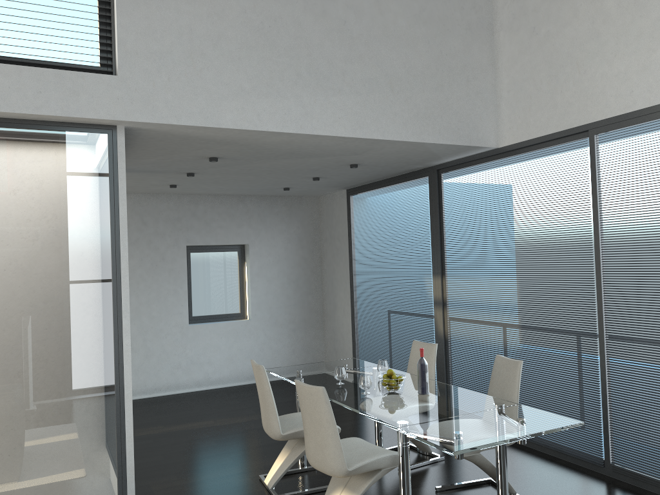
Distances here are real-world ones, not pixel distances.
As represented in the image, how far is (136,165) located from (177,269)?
2547 mm

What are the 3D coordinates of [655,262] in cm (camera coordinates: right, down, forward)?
(226, 11, 397)

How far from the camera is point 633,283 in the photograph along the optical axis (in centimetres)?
412

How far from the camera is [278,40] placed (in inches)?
171

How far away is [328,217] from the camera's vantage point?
850 cm

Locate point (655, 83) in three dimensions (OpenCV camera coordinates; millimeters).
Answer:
(2243, -1132, 3944)

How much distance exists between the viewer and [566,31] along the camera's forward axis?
4590 mm

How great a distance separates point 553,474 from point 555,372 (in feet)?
2.66

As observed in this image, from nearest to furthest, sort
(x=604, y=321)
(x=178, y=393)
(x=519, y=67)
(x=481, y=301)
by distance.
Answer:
(x=604, y=321)
(x=519, y=67)
(x=481, y=301)
(x=178, y=393)

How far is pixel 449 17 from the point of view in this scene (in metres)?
5.10

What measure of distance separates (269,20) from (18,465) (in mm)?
3513

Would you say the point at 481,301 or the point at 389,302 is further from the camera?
the point at 389,302

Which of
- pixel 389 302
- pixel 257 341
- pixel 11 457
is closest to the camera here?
pixel 11 457

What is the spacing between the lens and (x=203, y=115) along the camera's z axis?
4069mm

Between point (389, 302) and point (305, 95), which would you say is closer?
point (305, 95)

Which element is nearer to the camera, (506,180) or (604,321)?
(604,321)

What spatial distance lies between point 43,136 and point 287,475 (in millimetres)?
3103

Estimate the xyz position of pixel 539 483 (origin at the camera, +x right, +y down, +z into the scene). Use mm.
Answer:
(1557, 1754, 4243)

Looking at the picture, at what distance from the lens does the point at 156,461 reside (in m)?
5.03

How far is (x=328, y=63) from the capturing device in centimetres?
454

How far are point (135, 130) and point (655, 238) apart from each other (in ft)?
12.3

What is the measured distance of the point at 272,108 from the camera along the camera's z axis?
4.31 m

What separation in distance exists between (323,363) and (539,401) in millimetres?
1947
